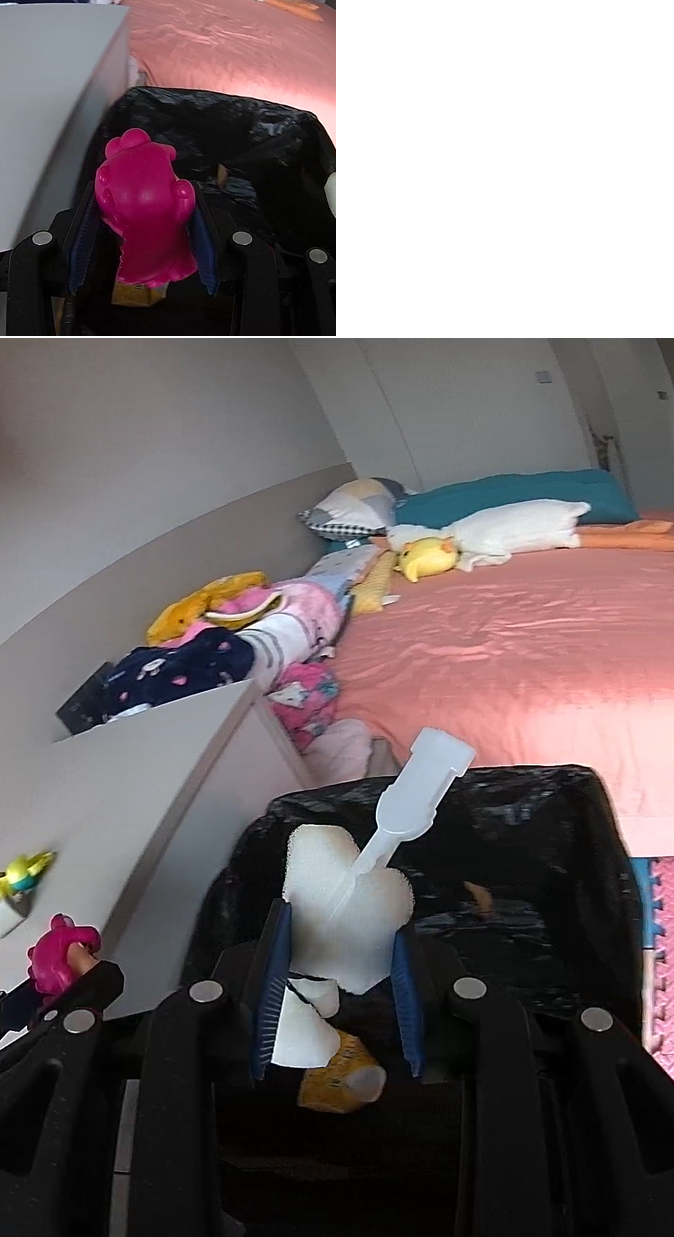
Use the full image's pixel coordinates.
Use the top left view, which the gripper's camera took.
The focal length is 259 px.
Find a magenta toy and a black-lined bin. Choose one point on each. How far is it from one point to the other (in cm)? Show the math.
Magenta toy: at (143, 204), depth: about 8.9 cm
Black-lined bin: at (268, 133), depth: about 37.4 cm
Difference in the image plane: about 19.7 cm
Depth difference = 37.4 - 8.9 = 28.5 cm
Distance = sqrt(difference in the image plane^2 + depth difference^2) = sqrt(19.7^2 + 28.5^2) = 34.6 cm
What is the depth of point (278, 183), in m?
0.400
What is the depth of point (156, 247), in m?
0.091
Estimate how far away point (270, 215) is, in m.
0.419
